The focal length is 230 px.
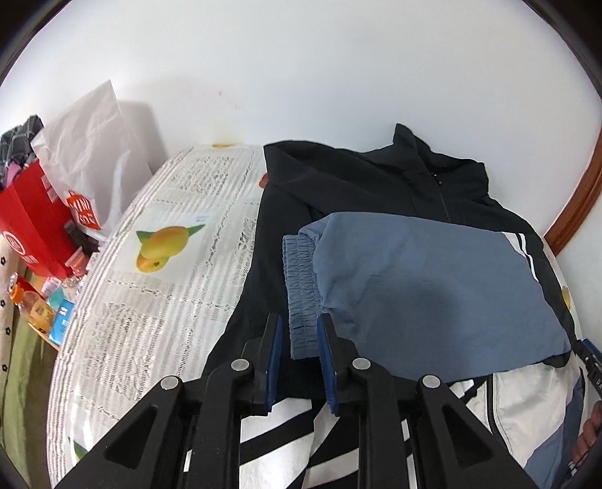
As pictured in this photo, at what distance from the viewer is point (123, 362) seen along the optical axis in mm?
137

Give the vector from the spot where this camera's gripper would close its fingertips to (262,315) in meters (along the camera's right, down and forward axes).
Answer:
(-0.026, 0.004, 0.033)

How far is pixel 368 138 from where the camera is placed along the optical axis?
1.063 ft

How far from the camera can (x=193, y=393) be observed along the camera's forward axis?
0.065 meters

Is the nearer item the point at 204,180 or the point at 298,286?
the point at 298,286

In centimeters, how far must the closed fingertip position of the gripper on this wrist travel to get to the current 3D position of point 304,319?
1.7

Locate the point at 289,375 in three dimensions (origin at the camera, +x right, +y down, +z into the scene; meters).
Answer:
(-0.005, 0.075, 0.138)

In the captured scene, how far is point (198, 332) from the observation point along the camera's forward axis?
0.166m

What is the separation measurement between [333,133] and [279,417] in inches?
14.57

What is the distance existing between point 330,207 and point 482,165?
1.103ft

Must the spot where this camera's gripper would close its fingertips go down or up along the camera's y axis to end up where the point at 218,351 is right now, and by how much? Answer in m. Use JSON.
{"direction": "down", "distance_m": 0.028}

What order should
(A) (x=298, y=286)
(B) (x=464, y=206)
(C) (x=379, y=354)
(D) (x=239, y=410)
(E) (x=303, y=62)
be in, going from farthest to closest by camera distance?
(B) (x=464, y=206) → (E) (x=303, y=62) → (A) (x=298, y=286) → (C) (x=379, y=354) → (D) (x=239, y=410)

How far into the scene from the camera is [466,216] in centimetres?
29.3

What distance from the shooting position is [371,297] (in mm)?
159

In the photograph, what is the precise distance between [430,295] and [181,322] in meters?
0.199

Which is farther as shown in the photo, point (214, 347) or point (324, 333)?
point (214, 347)

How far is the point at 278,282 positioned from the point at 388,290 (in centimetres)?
8.4

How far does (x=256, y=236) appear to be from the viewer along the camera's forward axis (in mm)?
213

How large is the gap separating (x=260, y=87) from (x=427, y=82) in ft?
0.830

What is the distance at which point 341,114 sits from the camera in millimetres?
299

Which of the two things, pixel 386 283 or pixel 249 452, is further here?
pixel 386 283

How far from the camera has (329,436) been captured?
12.6cm

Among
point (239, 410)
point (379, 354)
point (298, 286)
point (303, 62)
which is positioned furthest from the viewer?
point (303, 62)

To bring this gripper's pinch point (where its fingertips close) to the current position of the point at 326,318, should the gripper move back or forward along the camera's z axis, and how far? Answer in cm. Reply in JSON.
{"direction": "back", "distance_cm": 2.0}

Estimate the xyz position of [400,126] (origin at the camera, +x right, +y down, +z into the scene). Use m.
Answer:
(0.158, -0.208, 0.290)

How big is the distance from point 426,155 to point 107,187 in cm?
55.0

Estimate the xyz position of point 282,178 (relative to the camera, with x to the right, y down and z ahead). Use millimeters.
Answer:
(-17, -90, 244)
